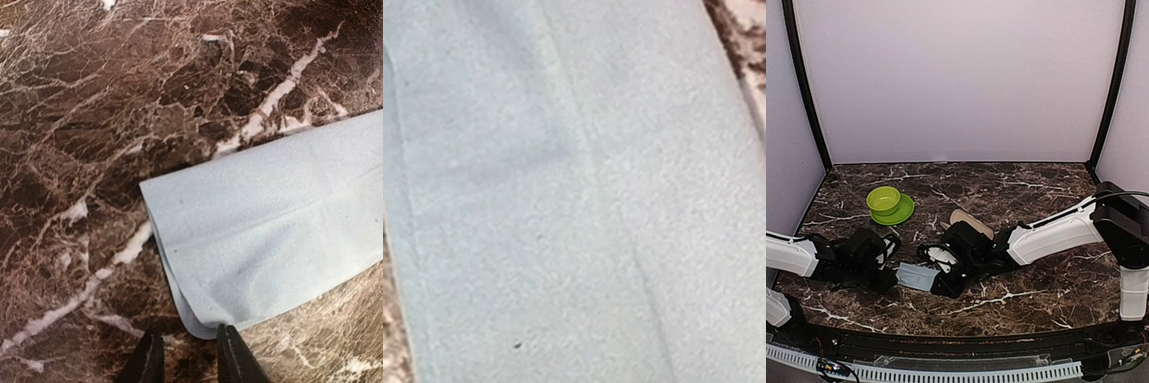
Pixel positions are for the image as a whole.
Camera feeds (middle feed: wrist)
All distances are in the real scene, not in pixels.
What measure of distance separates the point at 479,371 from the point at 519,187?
33mm

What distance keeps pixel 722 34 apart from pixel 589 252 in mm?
46

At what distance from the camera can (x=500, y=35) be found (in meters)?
0.115

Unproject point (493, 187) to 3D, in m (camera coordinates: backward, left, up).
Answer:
(-0.111, 0.014, 0.001)

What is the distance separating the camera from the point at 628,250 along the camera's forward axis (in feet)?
0.350

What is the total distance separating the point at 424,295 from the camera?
0.361 ft

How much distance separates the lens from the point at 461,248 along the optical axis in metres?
0.110

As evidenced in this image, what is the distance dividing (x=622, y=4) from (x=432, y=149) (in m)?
0.044

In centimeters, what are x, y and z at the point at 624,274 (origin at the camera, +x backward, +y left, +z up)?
(-10.6, -0.9, -1.4)

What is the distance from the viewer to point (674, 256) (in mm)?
106

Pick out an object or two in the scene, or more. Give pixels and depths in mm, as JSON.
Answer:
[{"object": "cloth", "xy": [585, 234], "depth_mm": 108}]

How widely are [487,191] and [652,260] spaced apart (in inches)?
1.23

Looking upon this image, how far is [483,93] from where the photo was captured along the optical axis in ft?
0.372

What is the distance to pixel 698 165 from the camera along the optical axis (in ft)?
0.353

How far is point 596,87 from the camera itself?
0.364 feet
